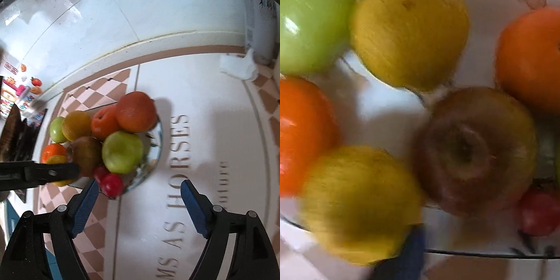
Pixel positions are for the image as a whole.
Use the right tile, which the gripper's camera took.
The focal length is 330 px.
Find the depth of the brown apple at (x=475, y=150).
About 131 millimeters
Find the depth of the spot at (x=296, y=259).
About 199 millimeters
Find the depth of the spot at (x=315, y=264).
About 198 millimeters
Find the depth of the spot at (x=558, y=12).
About 148 millimeters
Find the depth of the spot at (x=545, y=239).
About 165 millimeters
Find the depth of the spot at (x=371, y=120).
About 192 millimeters
